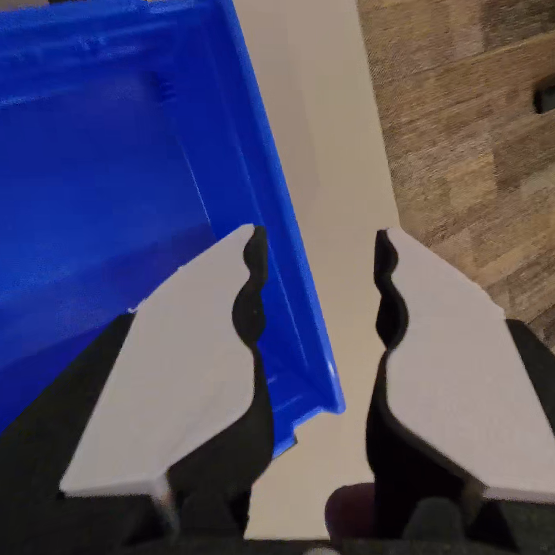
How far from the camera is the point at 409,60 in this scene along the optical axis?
115.6 centimetres

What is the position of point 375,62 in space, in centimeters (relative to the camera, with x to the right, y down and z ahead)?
(26.4, -56.1, 111.8)

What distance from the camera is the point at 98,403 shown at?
7.6cm

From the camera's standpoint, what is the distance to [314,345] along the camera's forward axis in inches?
9.43

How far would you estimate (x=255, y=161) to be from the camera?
0.21 m

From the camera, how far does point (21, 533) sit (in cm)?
6.0

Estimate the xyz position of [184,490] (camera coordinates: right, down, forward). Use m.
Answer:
(-0.013, 0.030, 0.065)

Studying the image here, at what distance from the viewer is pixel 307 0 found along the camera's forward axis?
286 mm

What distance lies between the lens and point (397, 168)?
48.28 inches

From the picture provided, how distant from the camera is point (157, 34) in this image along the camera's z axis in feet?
0.63

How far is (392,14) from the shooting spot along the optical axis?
110.3cm

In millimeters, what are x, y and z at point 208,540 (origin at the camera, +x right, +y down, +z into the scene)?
(-7, 31, 53)
